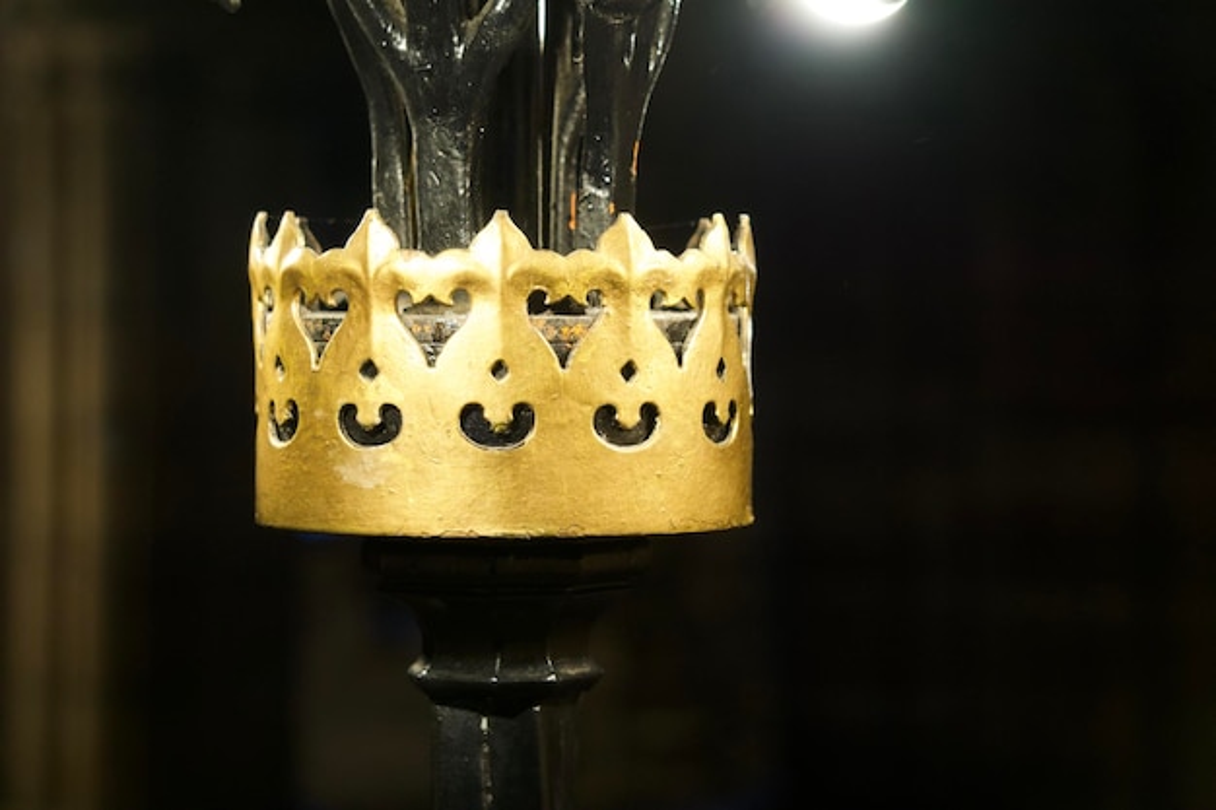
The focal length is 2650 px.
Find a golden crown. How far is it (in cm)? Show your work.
Pixel: (502, 383)
Edges: (257, 383), (750, 387)
Size in the image = sqrt((750 - 257)^2 + (387 - 383)^2) = 493 px
Real size: about 25.0 cm
Depth = focal length * real size / size in the image = 2650 * 25.0 / 493 = 134.4 cm
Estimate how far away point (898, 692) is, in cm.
167.2
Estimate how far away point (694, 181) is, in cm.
167.3
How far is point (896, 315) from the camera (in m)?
1.660
